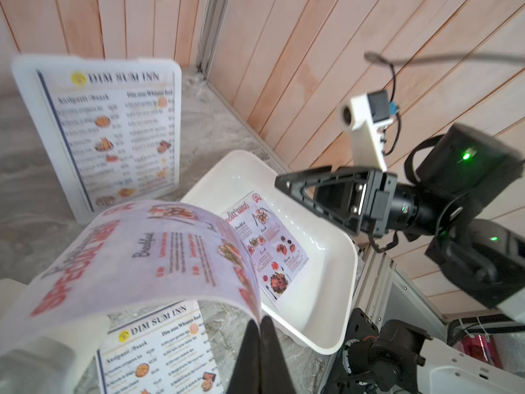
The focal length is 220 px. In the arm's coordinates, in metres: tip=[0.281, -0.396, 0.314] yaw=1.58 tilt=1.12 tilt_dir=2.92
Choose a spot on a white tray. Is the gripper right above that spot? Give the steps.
White tray: at (310, 314)
Going straight down, the gripper lands at: (171, 352)
Gap right in the picture ~ 0.252 m
Gap up in the picture ~ 0.063 m
Picture right, in the arm's axes = (cos(yaw), sin(yaw)) = (cos(1.58), sin(1.58)) = (-0.009, 1.000)
Picture up, in the arm's axes = (-sin(yaw), cos(yaw)) = (-1.000, -0.009)
Move = gap right * picture right + gap up * picture up = 0.252 * (-0.009, 1.000) + 0.063 * (-1.000, -0.009) = (-0.065, 0.251) m
Goal = tip + move = (0.281, -0.396) + (-0.065, 0.251) = (0.216, -0.145) m
Distance to move = sqrt((-0.065)**2 + 0.251**2) = 0.259 m
Lined up (within 0.02 m)? 0.259 >= 0.02, so no
